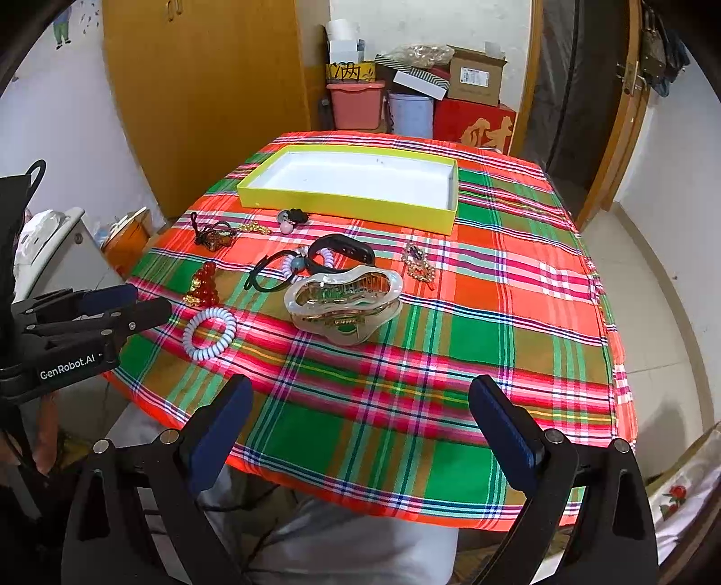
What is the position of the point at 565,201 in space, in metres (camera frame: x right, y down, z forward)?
(1.297, -0.630, 1.298)

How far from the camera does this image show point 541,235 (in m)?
0.293

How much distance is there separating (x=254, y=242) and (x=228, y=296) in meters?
0.078

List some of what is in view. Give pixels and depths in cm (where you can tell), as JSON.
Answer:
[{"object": "gold brooch", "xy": [419, 263], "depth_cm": 26.6}, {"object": "pale blue spiral hair tie", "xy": [209, 333]}, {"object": "black wristband", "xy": [342, 252], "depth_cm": 27.3}, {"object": "empty yellow box", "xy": [342, 208], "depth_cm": 30.4}]

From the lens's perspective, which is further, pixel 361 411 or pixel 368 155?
pixel 368 155

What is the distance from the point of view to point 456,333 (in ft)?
0.718

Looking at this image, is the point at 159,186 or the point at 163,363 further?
the point at 159,186

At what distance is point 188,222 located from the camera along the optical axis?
1.094ft

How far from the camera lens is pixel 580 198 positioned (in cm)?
134.6

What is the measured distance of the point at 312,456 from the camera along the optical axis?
16.0 centimetres

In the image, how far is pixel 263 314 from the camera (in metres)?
0.235

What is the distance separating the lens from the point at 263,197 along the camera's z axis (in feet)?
1.049

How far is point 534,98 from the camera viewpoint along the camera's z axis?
1.071 metres

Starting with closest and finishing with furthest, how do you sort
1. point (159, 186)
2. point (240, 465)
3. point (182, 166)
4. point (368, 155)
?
point (240, 465), point (368, 155), point (182, 166), point (159, 186)

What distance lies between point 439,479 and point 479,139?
135.1cm

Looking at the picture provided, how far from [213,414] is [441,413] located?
0.495 ft

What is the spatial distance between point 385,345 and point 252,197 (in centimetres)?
25.8

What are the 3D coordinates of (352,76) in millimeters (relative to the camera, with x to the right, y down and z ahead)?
(-27, -860, 798)
